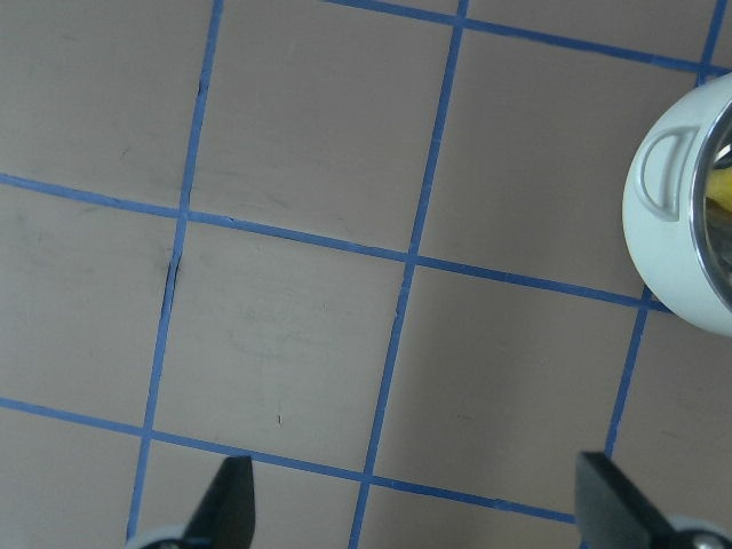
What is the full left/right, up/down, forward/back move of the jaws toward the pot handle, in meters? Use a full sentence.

Seen from the gripper's frame, the fingertips reach the pot handle by moving 0.221 m right, 0.081 m up and 0.262 m forward.

